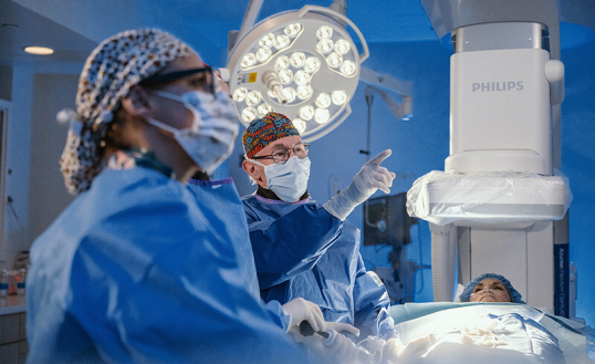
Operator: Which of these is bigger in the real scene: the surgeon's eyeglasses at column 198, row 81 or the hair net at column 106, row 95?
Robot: The hair net.
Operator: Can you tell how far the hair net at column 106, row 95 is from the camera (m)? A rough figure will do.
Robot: Approximately 1.3 m.
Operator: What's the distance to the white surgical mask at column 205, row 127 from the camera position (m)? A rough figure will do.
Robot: Approximately 1.3 m.
